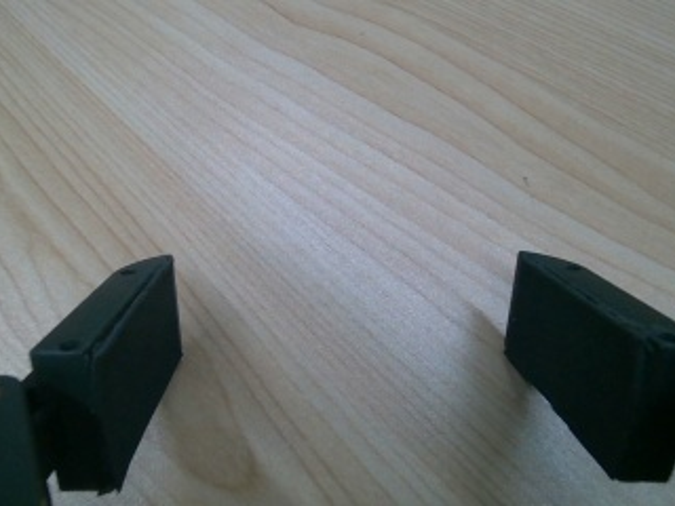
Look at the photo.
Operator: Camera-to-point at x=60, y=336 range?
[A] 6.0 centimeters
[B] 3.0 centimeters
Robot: [A]
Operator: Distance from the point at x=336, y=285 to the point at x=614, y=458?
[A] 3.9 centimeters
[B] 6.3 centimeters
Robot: [B]
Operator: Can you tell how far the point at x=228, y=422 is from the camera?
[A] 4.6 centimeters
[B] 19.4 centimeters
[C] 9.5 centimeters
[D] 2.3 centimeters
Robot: [C]
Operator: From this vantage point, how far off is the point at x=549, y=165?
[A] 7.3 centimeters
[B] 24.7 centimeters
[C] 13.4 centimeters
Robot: [C]
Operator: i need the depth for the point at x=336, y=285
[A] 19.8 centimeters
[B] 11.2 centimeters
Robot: [B]
